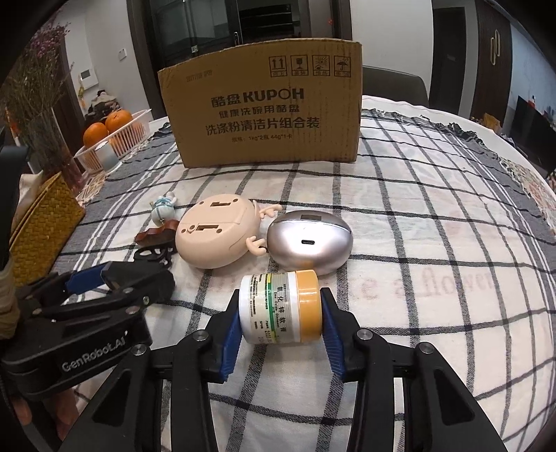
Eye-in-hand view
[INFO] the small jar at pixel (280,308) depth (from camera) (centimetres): 9.5
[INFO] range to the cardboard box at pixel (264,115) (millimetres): 206
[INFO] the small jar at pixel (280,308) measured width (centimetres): 3.8
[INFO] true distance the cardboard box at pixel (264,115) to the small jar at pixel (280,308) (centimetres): 20.1
